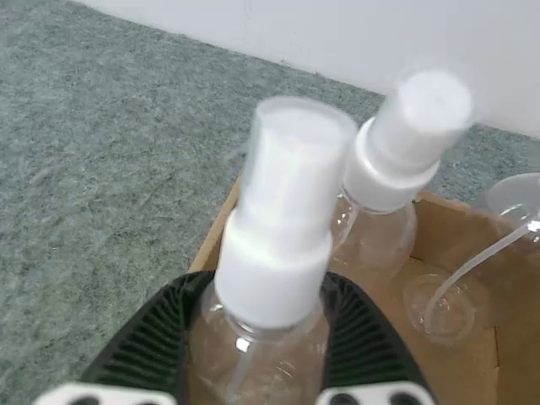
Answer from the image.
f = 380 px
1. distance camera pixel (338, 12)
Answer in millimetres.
289 mm
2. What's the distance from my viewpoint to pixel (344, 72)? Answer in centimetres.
32.2 cm
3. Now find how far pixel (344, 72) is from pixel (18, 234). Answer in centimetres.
26.1 cm
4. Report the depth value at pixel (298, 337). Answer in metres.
0.105 m
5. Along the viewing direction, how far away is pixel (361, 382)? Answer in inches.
3.2 in
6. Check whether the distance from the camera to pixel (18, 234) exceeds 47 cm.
No
